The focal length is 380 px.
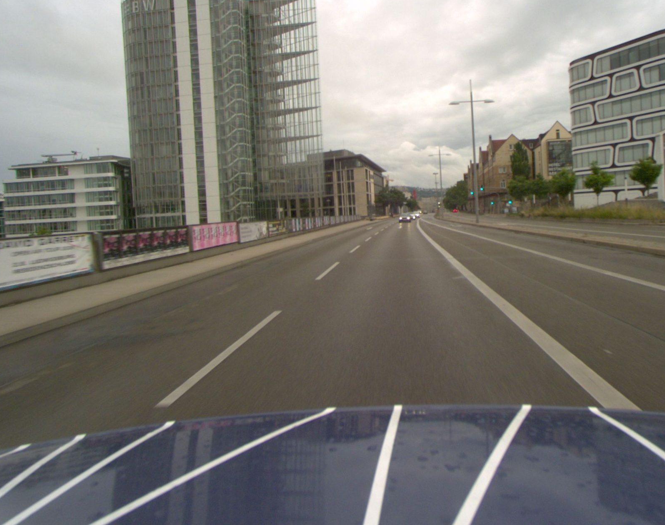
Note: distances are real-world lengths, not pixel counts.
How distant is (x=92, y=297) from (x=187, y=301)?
1.93m

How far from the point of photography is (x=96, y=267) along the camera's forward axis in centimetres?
978

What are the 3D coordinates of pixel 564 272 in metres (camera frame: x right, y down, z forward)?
(5.68, 0.29, 8.53)

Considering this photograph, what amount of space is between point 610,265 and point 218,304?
954 cm

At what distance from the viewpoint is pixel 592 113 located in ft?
167

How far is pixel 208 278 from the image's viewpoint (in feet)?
36.2

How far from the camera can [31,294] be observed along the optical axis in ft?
27.3

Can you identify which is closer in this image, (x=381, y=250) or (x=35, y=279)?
(x=35, y=279)

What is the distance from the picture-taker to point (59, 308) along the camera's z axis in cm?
806

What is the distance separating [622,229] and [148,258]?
24.8m

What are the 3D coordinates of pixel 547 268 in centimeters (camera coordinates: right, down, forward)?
(568, 18, 923)

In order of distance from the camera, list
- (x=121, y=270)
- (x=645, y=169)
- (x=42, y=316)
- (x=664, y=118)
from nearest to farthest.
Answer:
1. (x=42, y=316)
2. (x=121, y=270)
3. (x=645, y=169)
4. (x=664, y=118)

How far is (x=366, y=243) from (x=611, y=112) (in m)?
53.7

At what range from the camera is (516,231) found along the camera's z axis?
21.9 meters

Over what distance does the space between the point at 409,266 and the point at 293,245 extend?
9.70 metres

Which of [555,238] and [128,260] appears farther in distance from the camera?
[555,238]

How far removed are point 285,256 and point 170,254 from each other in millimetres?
4615

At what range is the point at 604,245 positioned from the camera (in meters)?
12.5

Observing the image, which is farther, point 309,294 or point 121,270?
point 121,270

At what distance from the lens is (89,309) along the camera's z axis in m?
7.85

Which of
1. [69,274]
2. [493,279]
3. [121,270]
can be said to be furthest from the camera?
[121,270]

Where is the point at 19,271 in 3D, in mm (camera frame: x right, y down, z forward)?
(-5426, 69, 7971)

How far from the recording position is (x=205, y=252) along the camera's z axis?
14.8 metres
